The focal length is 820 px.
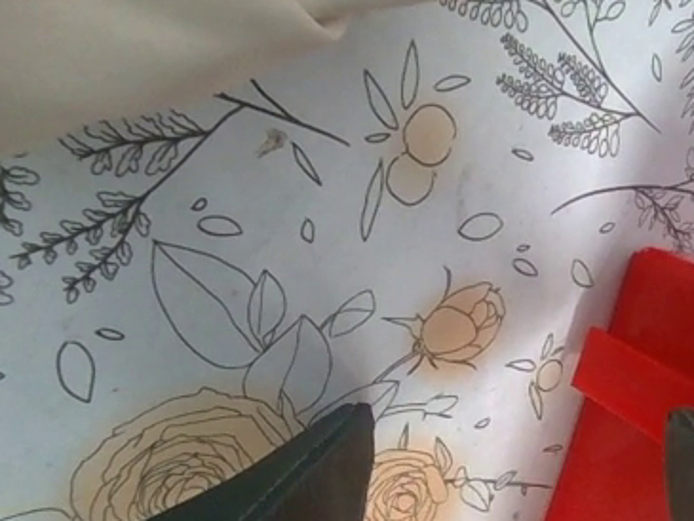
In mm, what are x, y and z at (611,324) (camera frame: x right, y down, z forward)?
(59, 14, 174)

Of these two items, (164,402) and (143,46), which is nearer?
(143,46)

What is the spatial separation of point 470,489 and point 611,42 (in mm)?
96

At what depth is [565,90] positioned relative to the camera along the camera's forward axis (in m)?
0.15

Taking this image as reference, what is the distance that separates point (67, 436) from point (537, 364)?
0.296 ft

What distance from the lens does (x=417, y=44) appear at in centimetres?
13.3

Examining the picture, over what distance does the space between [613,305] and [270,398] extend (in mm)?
80

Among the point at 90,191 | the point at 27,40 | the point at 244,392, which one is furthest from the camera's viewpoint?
the point at 244,392

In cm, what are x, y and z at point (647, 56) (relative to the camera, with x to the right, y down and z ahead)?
(5.9, -4.1, 15.6)

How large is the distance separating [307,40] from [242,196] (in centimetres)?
3.9

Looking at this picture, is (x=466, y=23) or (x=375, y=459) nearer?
(x=466, y=23)

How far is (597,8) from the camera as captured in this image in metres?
0.15

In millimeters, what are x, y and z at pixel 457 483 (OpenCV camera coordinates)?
(23, 47, 170)

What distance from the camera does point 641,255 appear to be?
0.557 feet

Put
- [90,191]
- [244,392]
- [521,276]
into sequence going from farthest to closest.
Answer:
[521,276], [244,392], [90,191]

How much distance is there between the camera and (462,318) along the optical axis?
0.512ft

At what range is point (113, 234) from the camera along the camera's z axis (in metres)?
0.12

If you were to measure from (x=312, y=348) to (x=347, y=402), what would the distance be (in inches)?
0.54

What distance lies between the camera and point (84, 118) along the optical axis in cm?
8.8

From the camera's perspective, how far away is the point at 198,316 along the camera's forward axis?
0.13 metres

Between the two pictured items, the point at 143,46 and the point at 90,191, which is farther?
the point at 90,191

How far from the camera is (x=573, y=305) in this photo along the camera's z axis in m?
0.17

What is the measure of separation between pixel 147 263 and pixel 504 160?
0.209 ft
